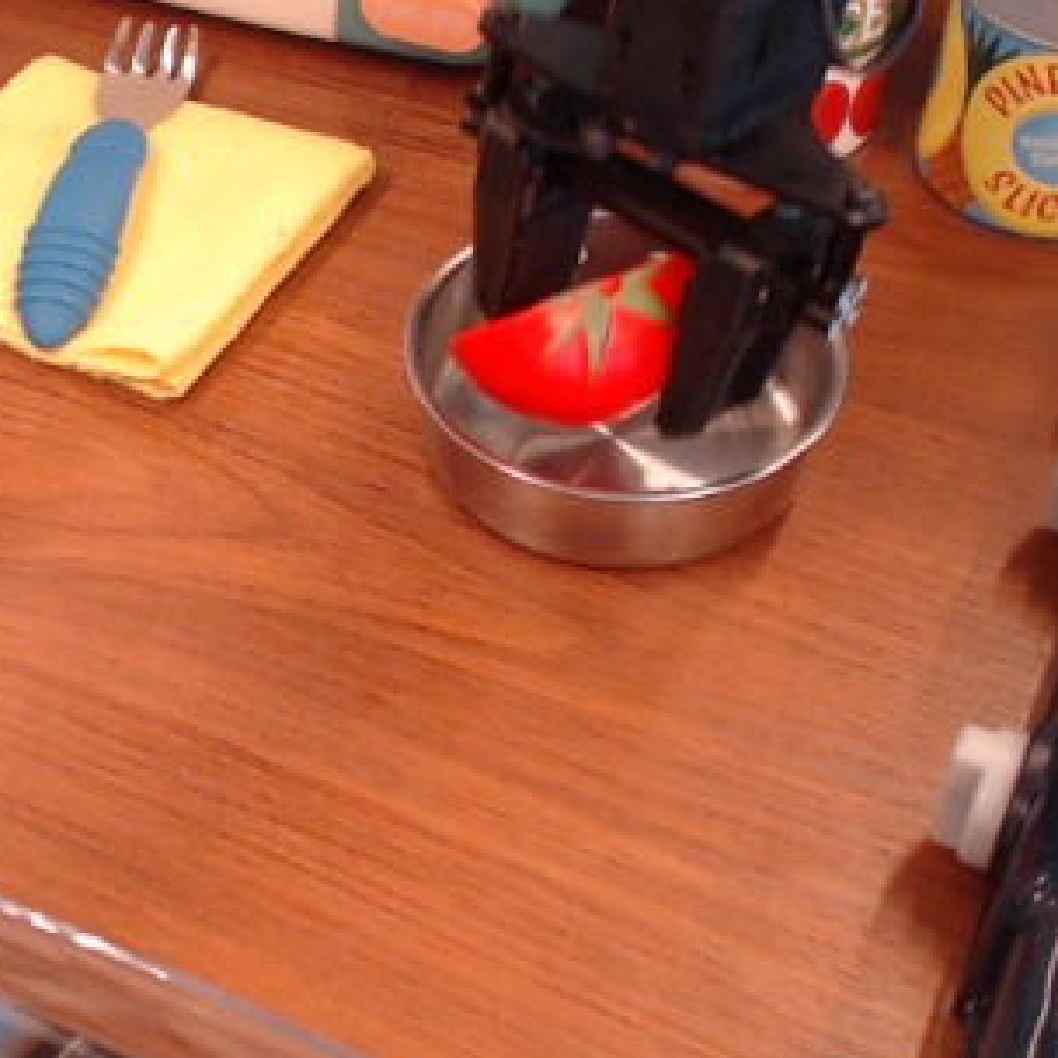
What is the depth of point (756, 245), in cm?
42.3
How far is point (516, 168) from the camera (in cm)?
45.5
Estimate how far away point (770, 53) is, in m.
0.423
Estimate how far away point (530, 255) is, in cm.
47.5
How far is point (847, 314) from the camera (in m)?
0.428
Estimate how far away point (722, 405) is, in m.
0.461
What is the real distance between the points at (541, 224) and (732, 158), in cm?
6.1
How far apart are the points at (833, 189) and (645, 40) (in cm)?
4.7
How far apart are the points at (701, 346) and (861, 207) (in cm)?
4.5
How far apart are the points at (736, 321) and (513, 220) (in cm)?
6.0
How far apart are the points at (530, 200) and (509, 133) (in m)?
0.017
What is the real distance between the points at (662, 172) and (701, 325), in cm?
3.7
